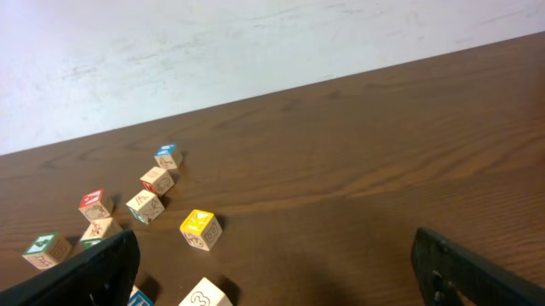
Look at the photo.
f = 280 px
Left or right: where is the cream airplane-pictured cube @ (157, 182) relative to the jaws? left
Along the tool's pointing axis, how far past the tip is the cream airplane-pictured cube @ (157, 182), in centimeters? 26.1
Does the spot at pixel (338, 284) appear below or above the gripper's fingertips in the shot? below
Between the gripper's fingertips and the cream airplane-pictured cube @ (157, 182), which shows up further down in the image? the gripper's fingertips
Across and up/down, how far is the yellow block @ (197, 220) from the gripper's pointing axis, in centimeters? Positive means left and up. 8.1, -12.4
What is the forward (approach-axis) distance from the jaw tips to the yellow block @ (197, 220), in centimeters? 17.3
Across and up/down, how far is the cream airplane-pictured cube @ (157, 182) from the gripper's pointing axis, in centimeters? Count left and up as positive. 15.9, -12.8
